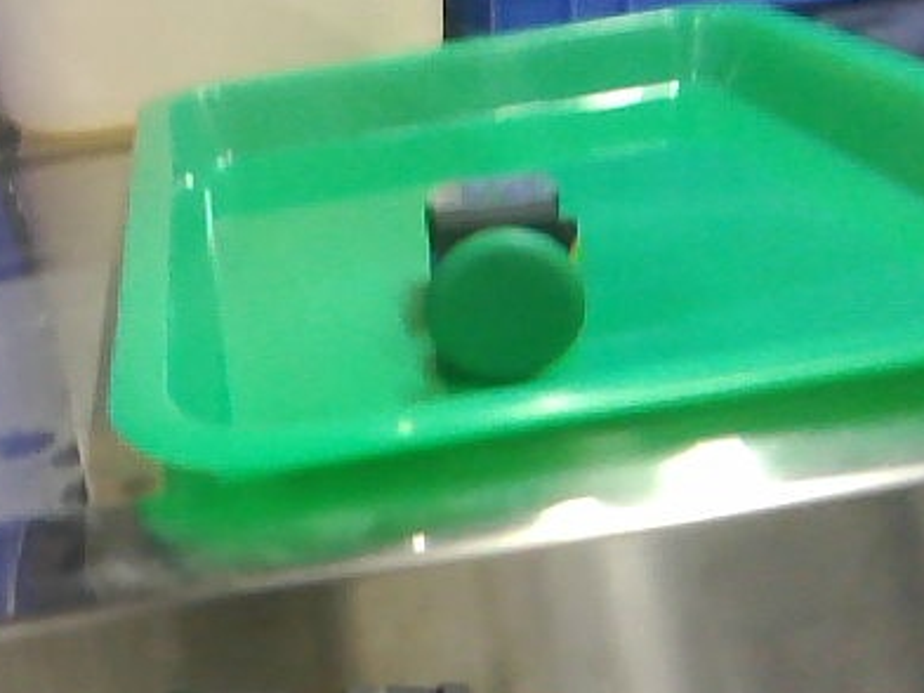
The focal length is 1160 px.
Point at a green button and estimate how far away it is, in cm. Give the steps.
Location: (507, 302)
Opposite edges: (427, 305), (583, 305)
Apparent size = 583 − 427 = 156 px
True size ≈ 3.7 cm
Distance = focal length × true size ÷ apparent size = 1160 × 3.7 ÷ 156 = 27.5 cm
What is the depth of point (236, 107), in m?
0.489
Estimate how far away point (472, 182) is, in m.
0.326
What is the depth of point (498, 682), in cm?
19.9
